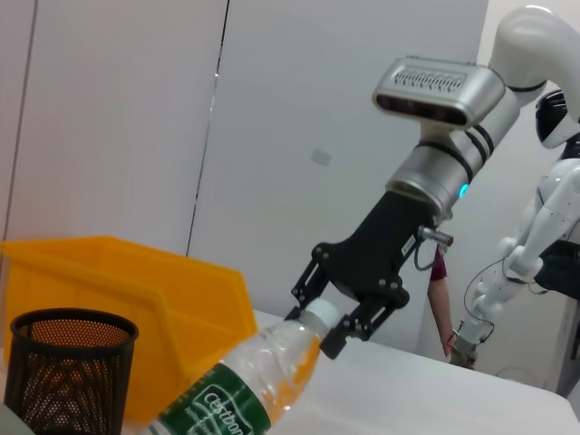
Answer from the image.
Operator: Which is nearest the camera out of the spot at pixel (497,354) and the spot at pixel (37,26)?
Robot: spot at pixel (37,26)
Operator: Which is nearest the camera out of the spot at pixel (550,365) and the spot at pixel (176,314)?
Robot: spot at pixel (176,314)
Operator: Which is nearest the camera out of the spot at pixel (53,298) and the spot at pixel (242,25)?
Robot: spot at pixel (53,298)
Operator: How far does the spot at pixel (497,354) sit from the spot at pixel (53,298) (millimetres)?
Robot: 2204
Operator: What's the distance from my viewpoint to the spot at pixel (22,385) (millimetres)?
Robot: 353
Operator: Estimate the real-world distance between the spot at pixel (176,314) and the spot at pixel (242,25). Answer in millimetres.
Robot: 530
